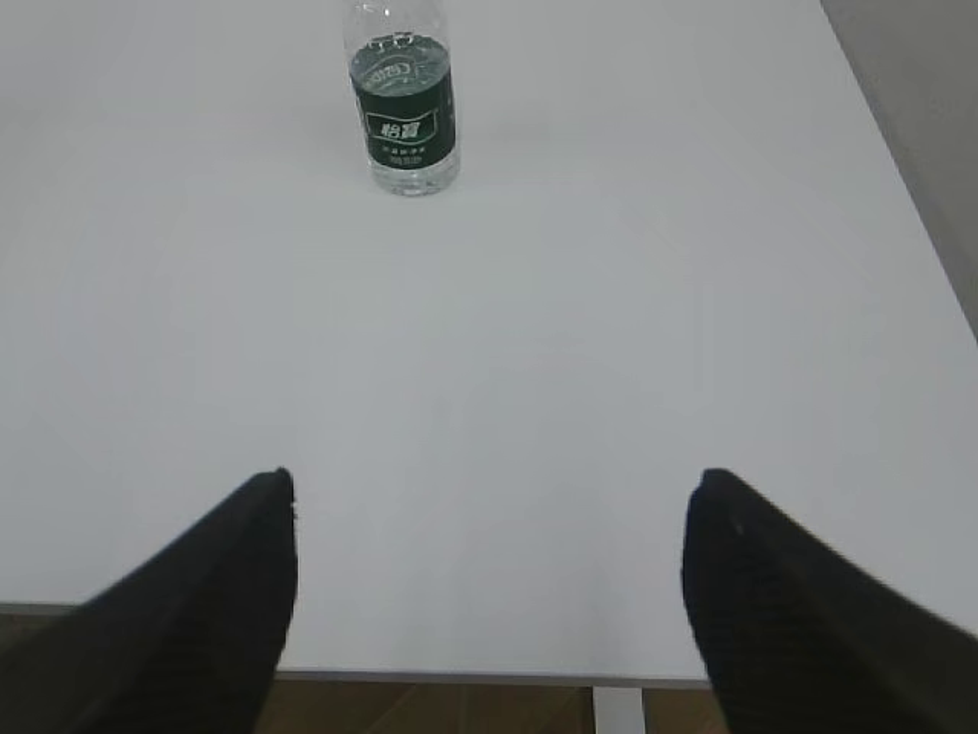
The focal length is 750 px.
Q1. What is the remaining forward travel for the fingers to reach the bottle?
(1) 13.5 inches (2) 18.8 inches
A1. 1

Q2. Exercise: find the lateral displacement from the fingertips to the bottle.
(1) left by 1.7 inches (2) right by 1.7 inches
A2. 1

Q3. In the camera on the hand, the bottle is how much up or down from the gripper center line?
(1) up by 2.1 inches (2) down by 2.1 inches
A3. 1

